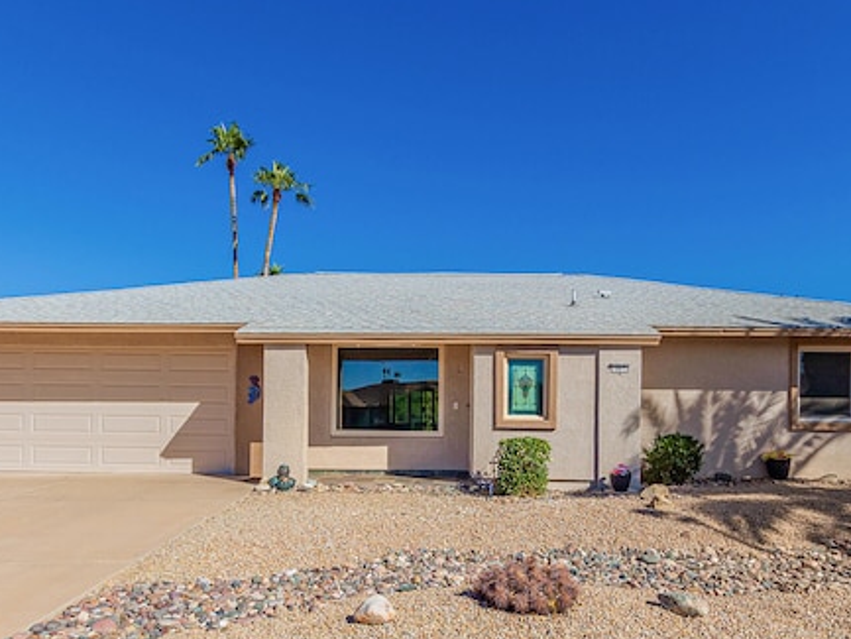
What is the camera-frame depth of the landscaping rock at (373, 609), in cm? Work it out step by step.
Opposite edges: (351, 613), (395, 613)
Real size across the view ≈ 31.9 cm
Size in the image = 395 - 351 = 44 px
Focal length ≈ 600 px
Distance from the camera = focal length * real size / size in the image = 600 * 31.9 / 44 = 435.0 cm
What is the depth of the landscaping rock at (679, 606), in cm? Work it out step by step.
Opposite edges: (657, 594), (707, 613)
Real size across the view ≈ 41.7 cm
Size in the image = sqrt((707 - 657)^2 + (613 - 594)^2) = 53 px
Distance from the camera = focal length * real size / size in the image = 600 * 41.7 / 53 = 472.1 cm
